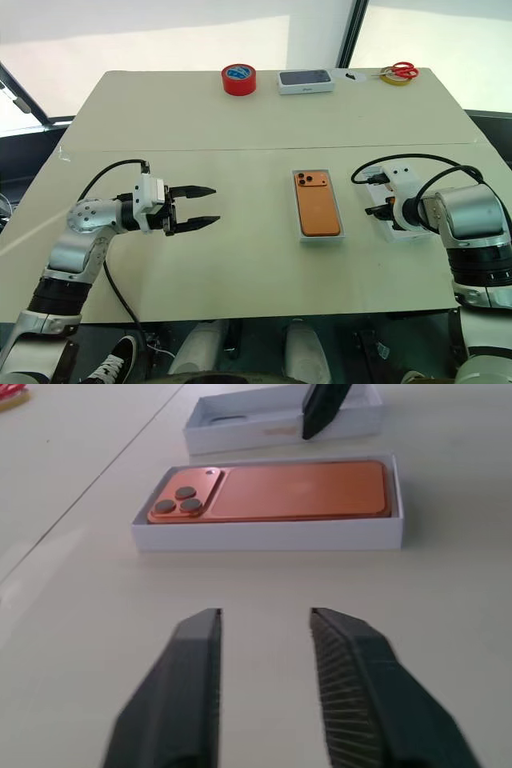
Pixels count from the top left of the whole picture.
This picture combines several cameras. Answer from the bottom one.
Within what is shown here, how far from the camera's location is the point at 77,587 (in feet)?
0.94

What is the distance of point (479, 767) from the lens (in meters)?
0.06

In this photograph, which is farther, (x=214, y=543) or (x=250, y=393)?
(x=250, y=393)

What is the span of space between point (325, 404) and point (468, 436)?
0.12 metres

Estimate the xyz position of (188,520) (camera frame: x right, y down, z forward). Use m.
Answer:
(-0.045, -0.037, 0.291)

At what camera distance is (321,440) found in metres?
0.41

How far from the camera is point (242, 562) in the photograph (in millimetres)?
283

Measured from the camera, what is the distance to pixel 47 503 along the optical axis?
391mm

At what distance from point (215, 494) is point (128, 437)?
0.24 metres

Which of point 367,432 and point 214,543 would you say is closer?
point 214,543

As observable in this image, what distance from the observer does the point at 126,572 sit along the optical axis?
29.1 centimetres

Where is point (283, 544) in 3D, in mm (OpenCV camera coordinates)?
(17, -20, 282)

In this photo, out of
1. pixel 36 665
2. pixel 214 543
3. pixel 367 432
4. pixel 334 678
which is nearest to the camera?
pixel 334 678

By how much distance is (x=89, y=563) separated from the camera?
306mm

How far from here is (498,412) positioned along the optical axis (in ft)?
1.32

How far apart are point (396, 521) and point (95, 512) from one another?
24.1 centimetres

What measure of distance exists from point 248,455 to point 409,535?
183mm
